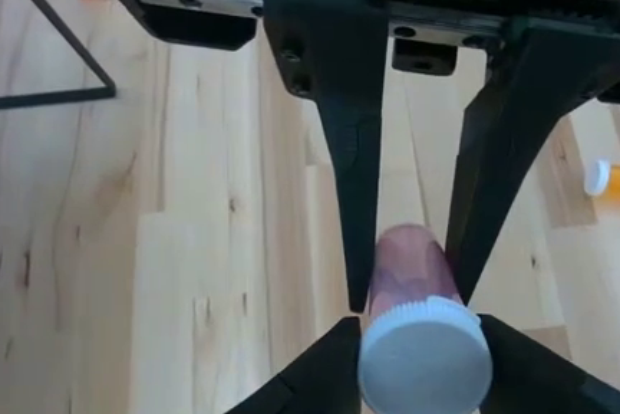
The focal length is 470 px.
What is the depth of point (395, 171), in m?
0.37
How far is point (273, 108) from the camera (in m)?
0.39
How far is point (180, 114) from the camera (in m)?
0.38
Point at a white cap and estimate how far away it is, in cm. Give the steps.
Position in the image: (426, 358)
Edge pixels: (359, 384), (487, 347)
Size in the image = √((487 - 359)² + (384 - 347)²) = 133 px
True size ≈ 2.5 cm
Depth = focal length × true size / size in the image = 470 × 2.5 / 133 = 8.8 cm
